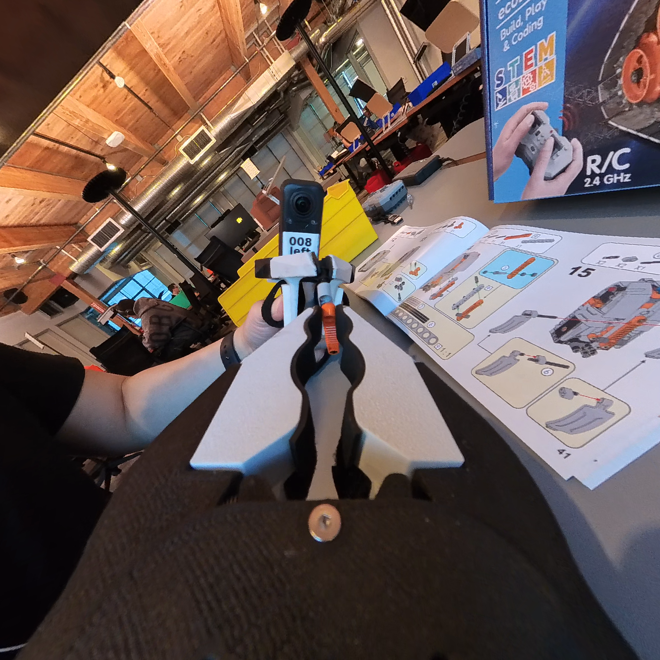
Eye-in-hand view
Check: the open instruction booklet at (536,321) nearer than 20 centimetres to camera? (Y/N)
Y
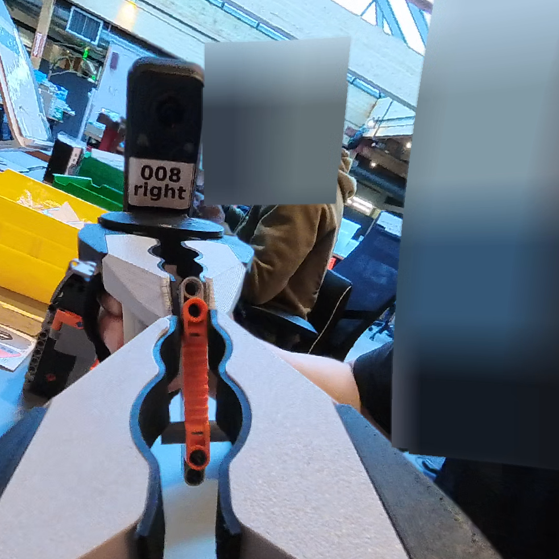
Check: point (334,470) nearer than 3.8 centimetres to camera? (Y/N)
N
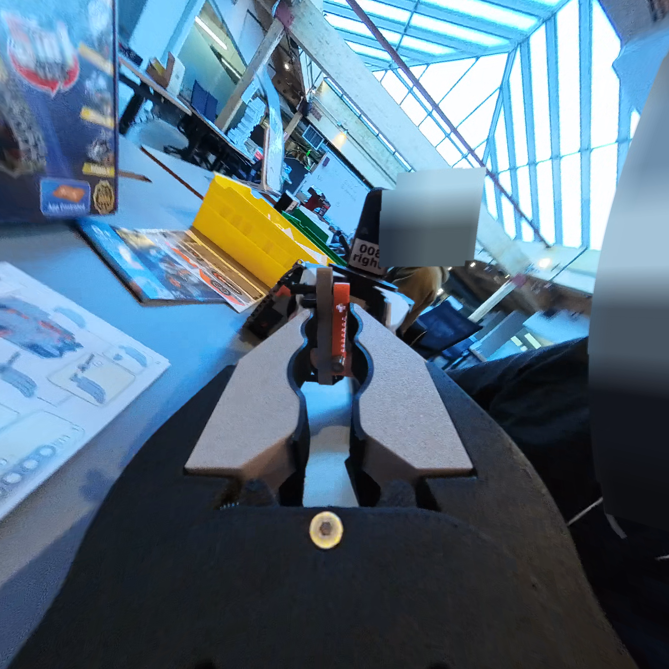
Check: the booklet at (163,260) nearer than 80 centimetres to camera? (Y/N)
Y
